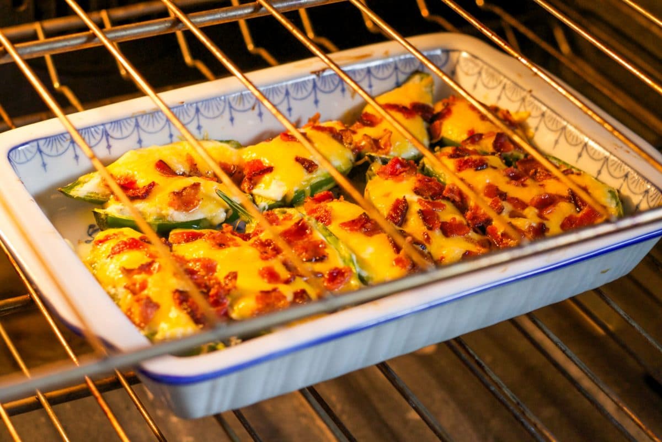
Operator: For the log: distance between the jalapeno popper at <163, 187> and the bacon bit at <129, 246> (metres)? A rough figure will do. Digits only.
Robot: 0.04
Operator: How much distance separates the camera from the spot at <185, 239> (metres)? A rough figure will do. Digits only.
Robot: 0.44
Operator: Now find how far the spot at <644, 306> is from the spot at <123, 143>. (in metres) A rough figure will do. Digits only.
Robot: 0.29
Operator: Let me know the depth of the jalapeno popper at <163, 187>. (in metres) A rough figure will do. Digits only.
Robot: 0.46
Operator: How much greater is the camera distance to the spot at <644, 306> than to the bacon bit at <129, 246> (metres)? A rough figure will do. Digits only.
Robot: 0.16
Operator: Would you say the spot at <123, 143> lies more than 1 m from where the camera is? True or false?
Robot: False
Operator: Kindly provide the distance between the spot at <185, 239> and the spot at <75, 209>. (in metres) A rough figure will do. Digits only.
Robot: 0.06
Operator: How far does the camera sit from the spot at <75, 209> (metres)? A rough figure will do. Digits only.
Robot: 0.47
